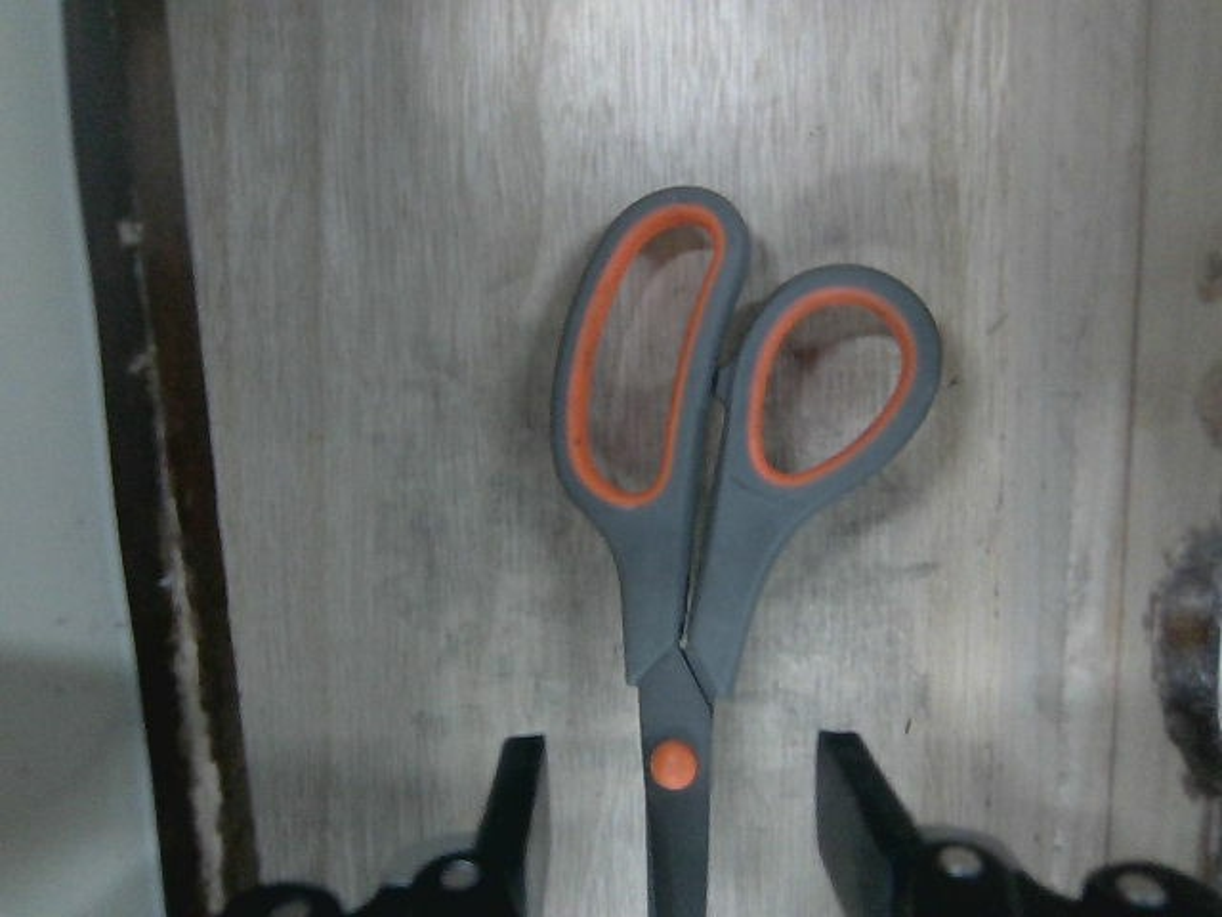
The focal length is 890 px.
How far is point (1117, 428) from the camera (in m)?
0.169
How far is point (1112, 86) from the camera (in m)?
0.171
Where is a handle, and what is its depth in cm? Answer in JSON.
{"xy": [642, 524], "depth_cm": 19.5}
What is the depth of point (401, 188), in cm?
19.8
